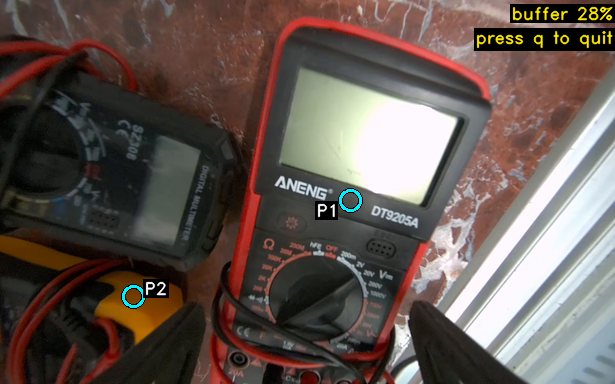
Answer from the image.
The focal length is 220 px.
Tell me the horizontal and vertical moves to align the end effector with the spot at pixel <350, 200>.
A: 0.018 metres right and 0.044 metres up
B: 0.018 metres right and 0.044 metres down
A
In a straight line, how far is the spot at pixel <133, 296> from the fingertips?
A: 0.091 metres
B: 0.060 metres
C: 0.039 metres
A
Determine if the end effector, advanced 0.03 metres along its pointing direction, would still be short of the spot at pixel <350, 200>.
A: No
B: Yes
A
